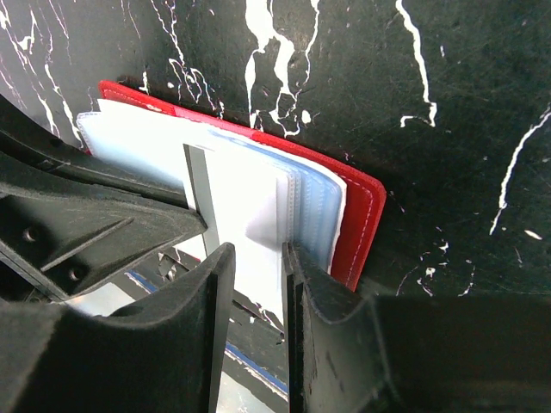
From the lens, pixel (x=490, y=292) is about 11 centimetres away.
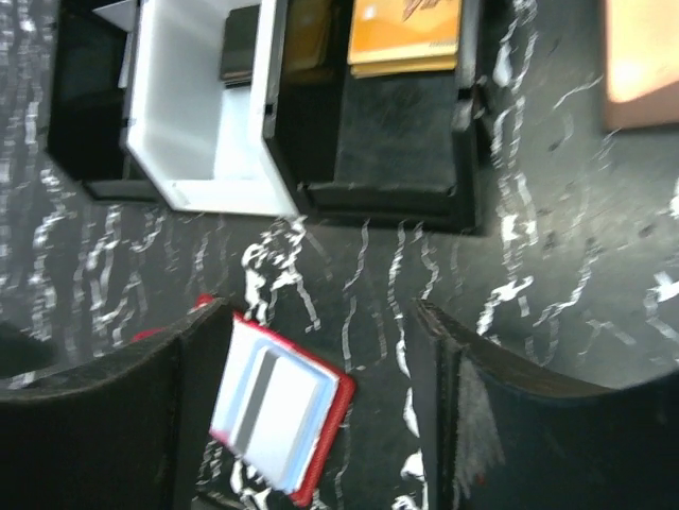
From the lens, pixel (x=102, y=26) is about 38 centimetres away.
